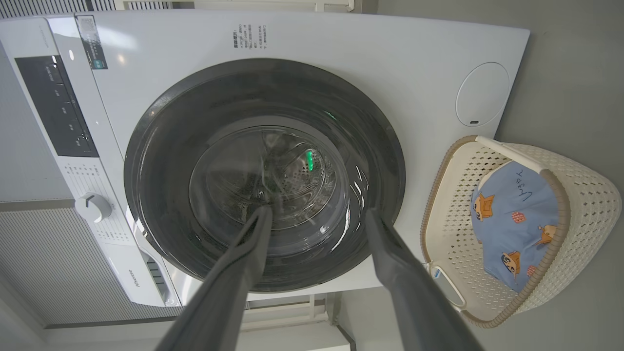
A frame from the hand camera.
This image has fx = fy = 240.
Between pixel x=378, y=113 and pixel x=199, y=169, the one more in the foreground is pixel x=378, y=113.
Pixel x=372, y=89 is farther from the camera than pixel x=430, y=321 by 0.314 m.
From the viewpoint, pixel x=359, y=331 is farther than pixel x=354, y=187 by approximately 0.790 m.
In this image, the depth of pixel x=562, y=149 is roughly 0.356 m.
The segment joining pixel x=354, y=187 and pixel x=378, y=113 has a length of 0.146 m.
